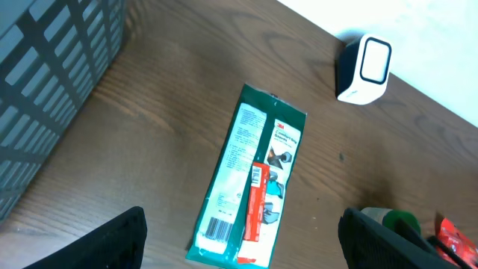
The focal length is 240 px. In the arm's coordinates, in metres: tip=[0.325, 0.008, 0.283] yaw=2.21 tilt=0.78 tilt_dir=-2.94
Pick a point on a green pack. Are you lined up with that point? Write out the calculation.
Green pack: at (266, 127)
Spot straight below the gripper: (163, 199)
Gap right in the picture ≈ 0.164 m
Gap up in the picture ≈ 0.125 m
Picture right, in the arm's axes = (cos(yaw), sin(yaw)) = (cos(2.21), sin(2.21)) = (-0.597, 0.803)
Picture up, in the arm's axes = (-sin(yaw), cos(yaw)) = (-0.803, -0.597)
Move = gap right × picture right + gap up × picture up = 0.164 × (-0.597, 0.803) + 0.125 × (-0.803, -0.597) = (-0.198, 0.057) m
Goal = tip + move = (0.325, 0.008) + (-0.198, 0.057) = (0.127, 0.065) m
Distance to move = √((-0.198)² + 0.057²) = 0.206 m
Lined up (within 0.02 m)? 0.206 ≥ 0.02, so no
